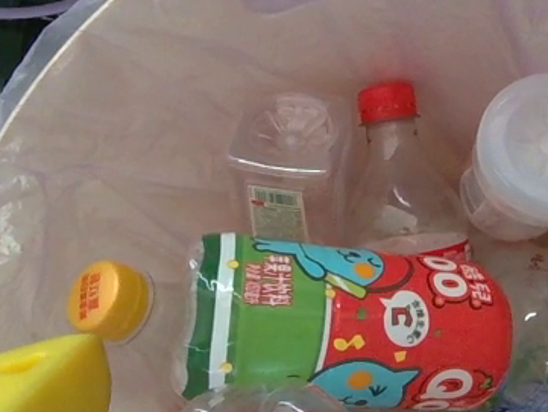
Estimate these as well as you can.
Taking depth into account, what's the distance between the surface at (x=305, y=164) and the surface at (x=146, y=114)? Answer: about 8.1 cm
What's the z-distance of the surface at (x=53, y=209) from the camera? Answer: about 26.5 cm
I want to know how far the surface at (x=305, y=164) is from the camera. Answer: about 27.2 cm
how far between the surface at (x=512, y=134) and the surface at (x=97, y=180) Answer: about 18.4 cm
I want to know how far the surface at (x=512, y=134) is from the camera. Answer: about 21.3 cm
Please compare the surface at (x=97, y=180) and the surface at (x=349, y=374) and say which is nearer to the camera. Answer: the surface at (x=349, y=374)
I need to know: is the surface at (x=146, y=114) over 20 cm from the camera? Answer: yes
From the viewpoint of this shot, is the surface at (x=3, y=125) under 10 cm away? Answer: no
